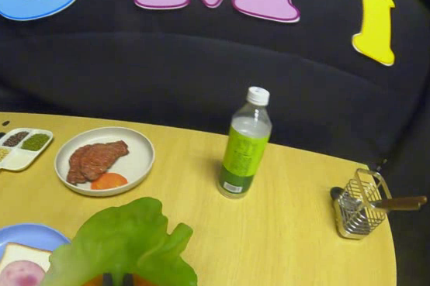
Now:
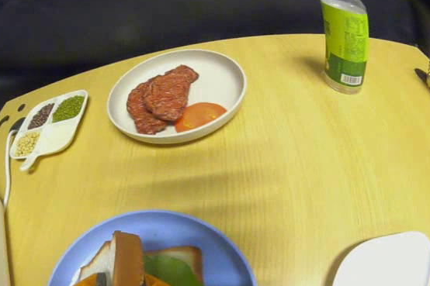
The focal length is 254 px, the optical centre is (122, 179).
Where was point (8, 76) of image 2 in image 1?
[8, 91]
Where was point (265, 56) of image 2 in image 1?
[187, 150]
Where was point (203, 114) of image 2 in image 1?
[112, 181]
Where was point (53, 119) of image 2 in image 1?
[22, 146]
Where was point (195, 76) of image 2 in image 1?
[125, 152]
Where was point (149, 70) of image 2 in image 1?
[99, 136]
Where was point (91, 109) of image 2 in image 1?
[48, 149]
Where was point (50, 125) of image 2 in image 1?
[18, 150]
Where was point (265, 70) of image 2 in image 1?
[177, 162]
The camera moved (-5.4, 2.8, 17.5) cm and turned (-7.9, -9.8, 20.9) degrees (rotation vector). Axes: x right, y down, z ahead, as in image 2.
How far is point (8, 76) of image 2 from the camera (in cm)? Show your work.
Match in image 1: (8, 91)
Lens distortion: too large to triangulate
Depth by eye ≈ 61.0 cm
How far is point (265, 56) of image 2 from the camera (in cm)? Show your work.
Match in image 1: (187, 150)
Lens distortion: too large to triangulate
Depth by eye ≈ 33.7 cm
